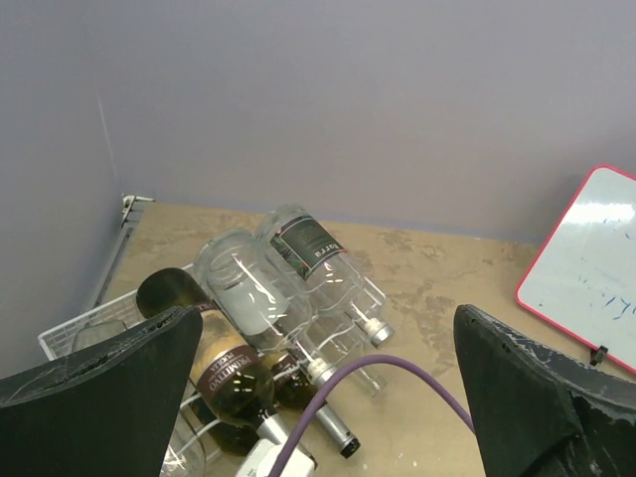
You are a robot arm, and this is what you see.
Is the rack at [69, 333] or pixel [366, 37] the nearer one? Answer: The rack at [69, 333]
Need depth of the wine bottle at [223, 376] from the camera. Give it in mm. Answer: Approximately 456 mm
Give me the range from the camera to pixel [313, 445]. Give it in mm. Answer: Approximately 581 mm
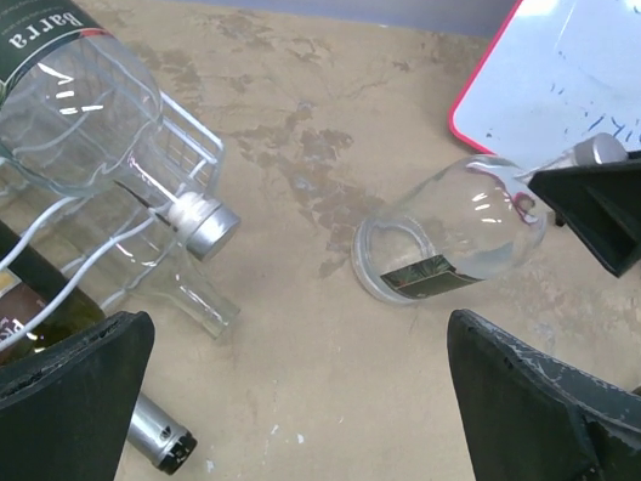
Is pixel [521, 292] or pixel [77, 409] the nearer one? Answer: Pixel [77, 409]
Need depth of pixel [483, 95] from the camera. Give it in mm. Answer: Approximately 575 mm
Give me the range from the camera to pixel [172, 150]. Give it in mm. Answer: Approximately 310 mm
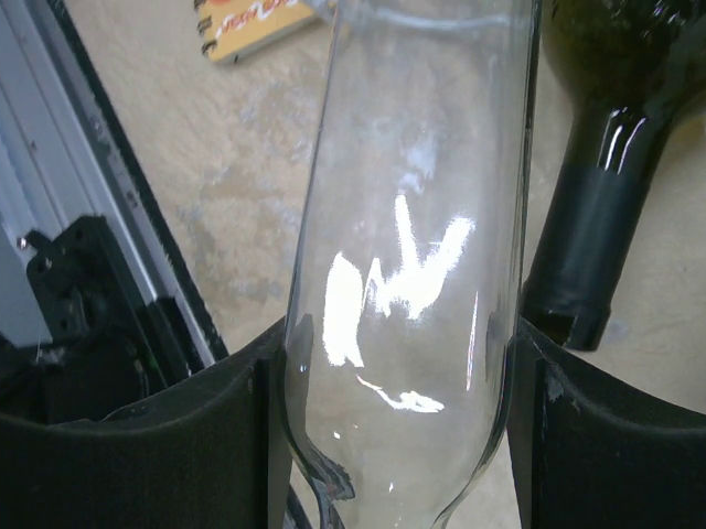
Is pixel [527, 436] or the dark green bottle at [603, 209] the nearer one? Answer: Pixel [527, 436]
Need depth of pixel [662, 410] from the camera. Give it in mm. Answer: Approximately 69 mm
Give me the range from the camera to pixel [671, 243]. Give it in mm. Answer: Approximately 176 mm
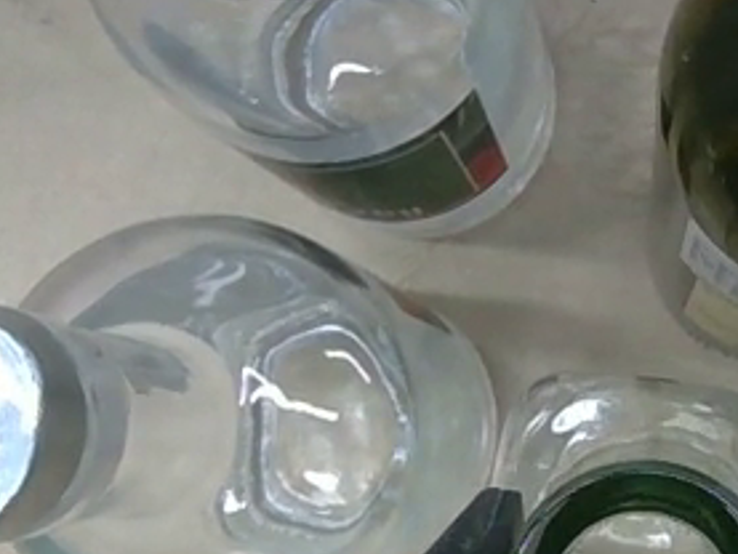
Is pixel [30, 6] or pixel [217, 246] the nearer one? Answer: Pixel [217, 246]
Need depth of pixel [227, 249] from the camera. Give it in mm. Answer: Approximately 247 mm
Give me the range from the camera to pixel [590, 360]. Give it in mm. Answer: Approximately 374 mm
